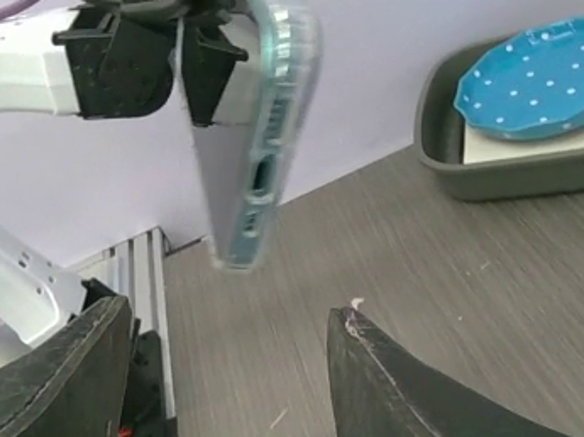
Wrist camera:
the phone forward separation from the jaw tips along the tool axis ... 3.7 centimetres
the phone sideways correction ... 0.6 centimetres to the right
